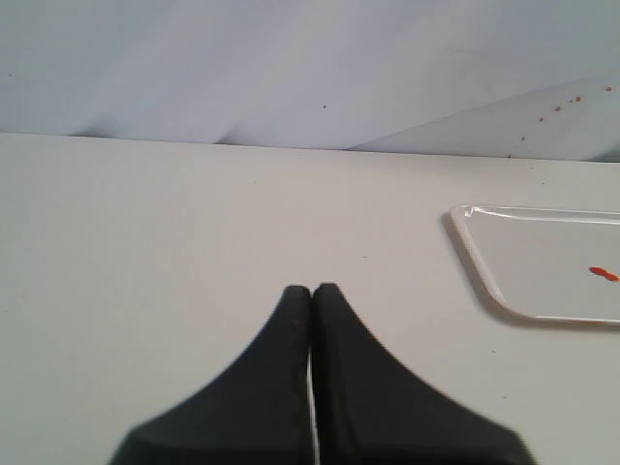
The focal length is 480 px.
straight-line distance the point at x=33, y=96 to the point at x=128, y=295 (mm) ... 413
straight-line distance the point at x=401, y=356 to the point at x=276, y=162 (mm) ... 363
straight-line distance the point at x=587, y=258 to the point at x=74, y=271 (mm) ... 493
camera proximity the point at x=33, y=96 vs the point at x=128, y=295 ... point at x=128, y=295
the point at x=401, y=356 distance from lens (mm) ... 359
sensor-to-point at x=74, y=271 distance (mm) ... 430
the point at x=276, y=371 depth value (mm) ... 79
